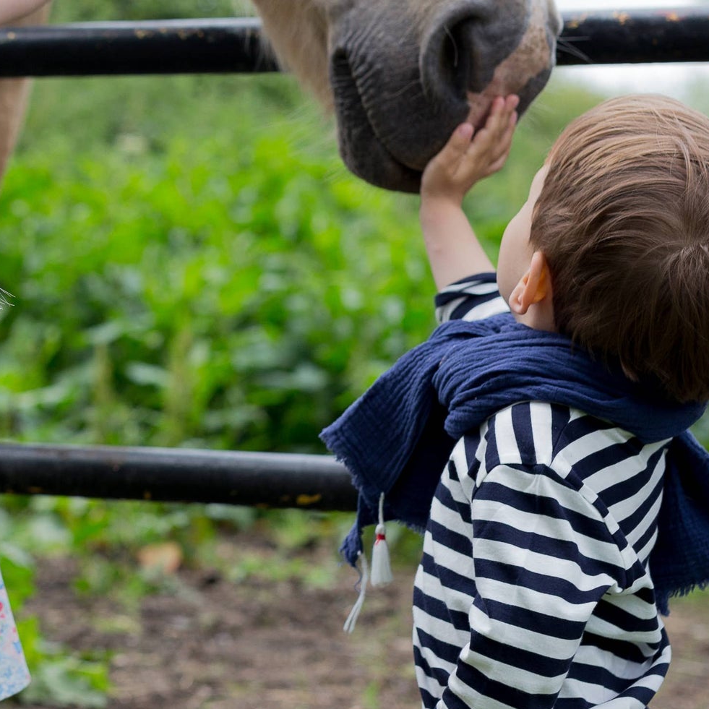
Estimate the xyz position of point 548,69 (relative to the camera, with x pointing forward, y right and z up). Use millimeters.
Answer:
(1617, 220, 325)

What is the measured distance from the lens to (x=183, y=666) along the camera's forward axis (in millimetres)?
3376

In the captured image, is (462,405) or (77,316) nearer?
(462,405)

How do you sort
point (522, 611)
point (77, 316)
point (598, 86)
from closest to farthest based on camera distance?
1. point (522, 611)
2. point (77, 316)
3. point (598, 86)

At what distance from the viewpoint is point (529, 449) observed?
1139 millimetres

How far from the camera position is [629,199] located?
1.13m

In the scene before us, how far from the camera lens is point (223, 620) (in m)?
3.74

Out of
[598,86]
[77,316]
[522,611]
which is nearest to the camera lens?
[522,611]

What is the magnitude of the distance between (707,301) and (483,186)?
7108 millimetres

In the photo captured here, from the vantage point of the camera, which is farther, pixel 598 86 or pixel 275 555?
pixel 598 86

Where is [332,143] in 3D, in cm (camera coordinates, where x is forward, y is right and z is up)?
(185, -3, 28)

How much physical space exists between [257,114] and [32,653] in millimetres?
7135

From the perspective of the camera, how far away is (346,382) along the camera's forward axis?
4700 mm

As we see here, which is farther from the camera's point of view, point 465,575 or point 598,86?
point 598,86

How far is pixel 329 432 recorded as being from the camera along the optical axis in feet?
4.34

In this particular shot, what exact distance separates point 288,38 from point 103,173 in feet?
18.1

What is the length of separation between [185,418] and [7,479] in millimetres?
2765

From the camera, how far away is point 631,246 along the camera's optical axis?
3.71ft

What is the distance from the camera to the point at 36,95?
9487 mm

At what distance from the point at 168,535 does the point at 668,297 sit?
11.1 feet

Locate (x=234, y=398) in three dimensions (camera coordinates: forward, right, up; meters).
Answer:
(4.69, -0.40, -0.14)

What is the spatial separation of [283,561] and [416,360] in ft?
10.1

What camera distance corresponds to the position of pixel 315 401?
15.4 ft
